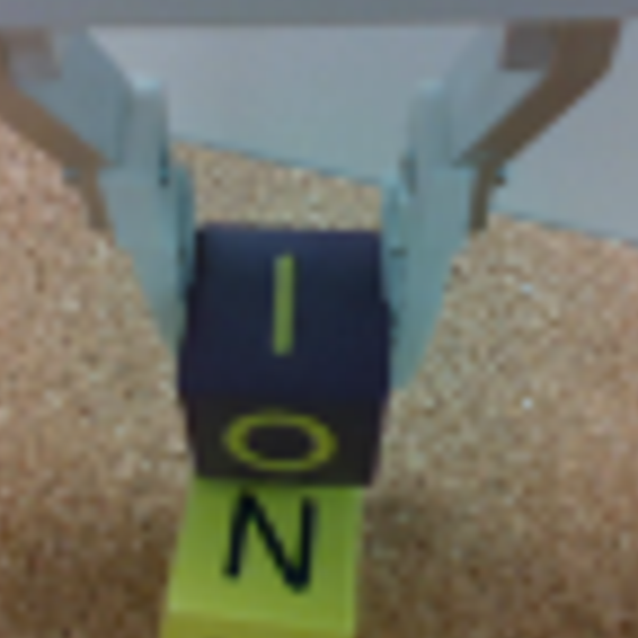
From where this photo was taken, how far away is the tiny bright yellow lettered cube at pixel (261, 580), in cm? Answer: Estimated at 16.9 centimeters.
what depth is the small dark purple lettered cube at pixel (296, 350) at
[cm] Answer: Around 16.8 centimeters.
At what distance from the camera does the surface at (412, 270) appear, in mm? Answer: That's 161 millimeters.
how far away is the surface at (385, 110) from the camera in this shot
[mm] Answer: I'd estimate 320 millimeters.
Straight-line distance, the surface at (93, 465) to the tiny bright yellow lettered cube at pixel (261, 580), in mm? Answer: Around 69 millimeters.
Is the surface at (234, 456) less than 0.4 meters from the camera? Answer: yes
